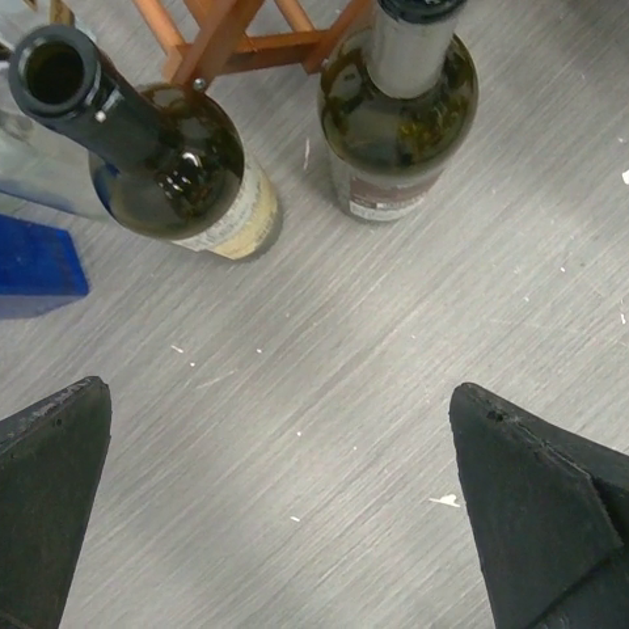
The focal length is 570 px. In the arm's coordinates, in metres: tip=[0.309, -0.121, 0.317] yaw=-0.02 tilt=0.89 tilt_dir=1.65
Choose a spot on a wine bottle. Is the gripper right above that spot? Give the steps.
Wine bottle: at (400, 91)
Spot straight below the gripper: (330, 345)
Error right in the picture ~ 0.039 m
Error up in the picture ~ 0.107 m
Picture right, in the arm's axes = (cos(yaw), sin(yaw)) = (cos(-0.02), sin(-0.02)) = (1.000, -0.020)
Picture up, in the arm's axes = (-sin(yaw), cos(yaw)) = (0.020, 1.000)
Move = error right * picture right + error up * picture up = 0.039 * (1.000, -0.020) + 0.107 * (0.020, 1.000) = (0.041, 0.106) m
Target = tip + move = (0.309, -0.121) + (0.041, 0.106) = (0.350, -0.015) m
Length of the move = sqrt(0.041**2 + 0.106**2) = 0.114 m
Lined up (within 0.02 m)? 0.114 >= 0.02, so no
